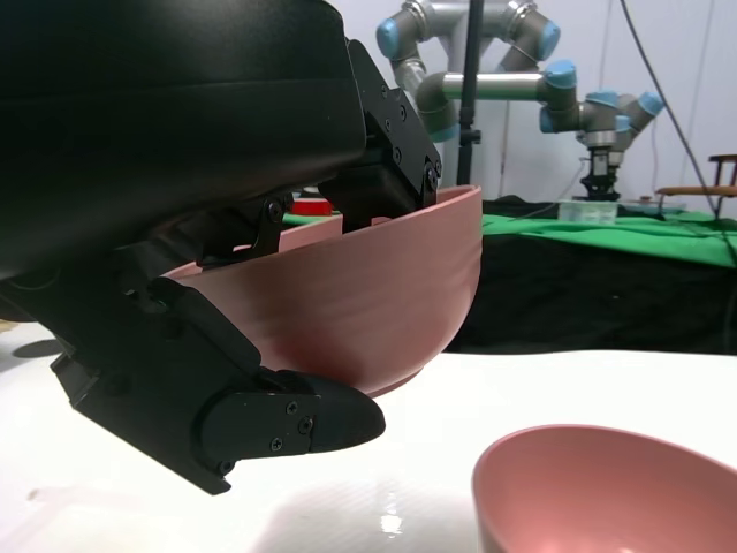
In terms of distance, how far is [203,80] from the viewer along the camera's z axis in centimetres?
6.3

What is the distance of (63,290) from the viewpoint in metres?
0.071

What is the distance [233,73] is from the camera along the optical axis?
66 mm

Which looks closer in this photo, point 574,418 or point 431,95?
point 574,418

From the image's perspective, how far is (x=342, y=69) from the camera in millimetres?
82

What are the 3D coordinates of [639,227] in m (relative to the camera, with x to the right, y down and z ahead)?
(0.525, -0.097, 0.898)

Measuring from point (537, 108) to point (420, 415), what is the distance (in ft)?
5.908

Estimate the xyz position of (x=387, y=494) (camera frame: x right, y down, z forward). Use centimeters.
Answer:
(0.7, 12.4, 25.8)

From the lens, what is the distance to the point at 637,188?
1.799 meters

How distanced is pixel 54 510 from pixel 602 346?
0.818 meters

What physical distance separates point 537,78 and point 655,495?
1.163m

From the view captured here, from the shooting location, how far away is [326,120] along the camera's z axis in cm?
7.9

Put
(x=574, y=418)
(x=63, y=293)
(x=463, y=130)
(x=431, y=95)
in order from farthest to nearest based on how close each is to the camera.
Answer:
(x=431, y=95), (x=463, y=130), (x=574, y=418), (x=63, y=293)

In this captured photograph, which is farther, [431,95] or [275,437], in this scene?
[431,95]

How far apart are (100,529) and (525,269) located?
73.6 cm

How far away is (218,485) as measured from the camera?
0.095 metres

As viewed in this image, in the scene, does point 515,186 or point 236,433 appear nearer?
point 236,433

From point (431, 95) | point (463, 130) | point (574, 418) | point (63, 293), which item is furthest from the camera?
point (431, 95)

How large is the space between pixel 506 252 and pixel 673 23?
5.396 feet

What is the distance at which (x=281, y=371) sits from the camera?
0.363ft

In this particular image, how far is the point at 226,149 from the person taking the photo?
0.216ft

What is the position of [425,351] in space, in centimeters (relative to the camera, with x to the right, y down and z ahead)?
(1.5, 2.3, 13.8)
